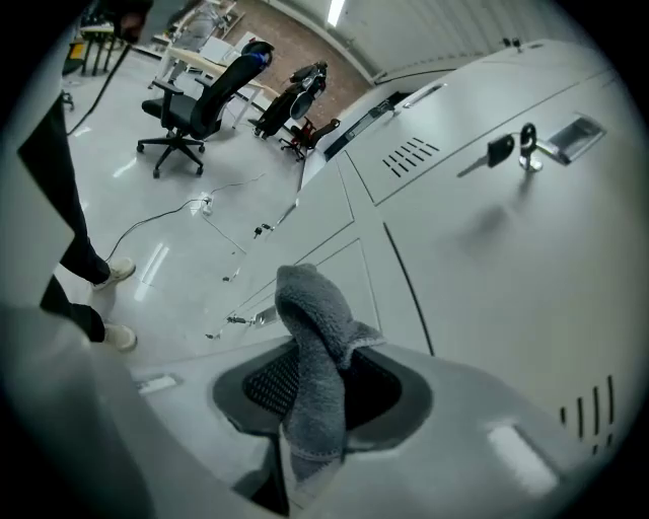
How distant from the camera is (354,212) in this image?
18.4cm

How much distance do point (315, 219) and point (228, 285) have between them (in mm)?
652

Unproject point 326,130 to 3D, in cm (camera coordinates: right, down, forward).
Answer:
(1.8, -253.5, 245.1)

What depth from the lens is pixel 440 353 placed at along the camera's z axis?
6.1 centimetres

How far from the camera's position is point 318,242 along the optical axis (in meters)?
0.212

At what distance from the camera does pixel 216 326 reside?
21.29 inches

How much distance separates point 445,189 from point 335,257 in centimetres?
12.6

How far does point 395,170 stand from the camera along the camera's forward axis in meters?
0.159

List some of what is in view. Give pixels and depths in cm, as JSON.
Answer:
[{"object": "grey cloth", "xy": [315, 355], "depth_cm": 8.2}]

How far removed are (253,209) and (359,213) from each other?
1403mm

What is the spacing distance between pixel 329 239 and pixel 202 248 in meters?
1.011

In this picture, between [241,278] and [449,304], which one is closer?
[449,304]

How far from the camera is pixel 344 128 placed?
9.284 ft

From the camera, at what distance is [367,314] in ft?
0.351

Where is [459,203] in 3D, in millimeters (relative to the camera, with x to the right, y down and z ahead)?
(99, -42, 87)

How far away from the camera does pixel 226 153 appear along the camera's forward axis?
134.4 centimetres

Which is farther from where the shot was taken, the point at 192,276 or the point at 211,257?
the point at 211,257

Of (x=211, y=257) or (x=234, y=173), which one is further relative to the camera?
(x=234, y=173)
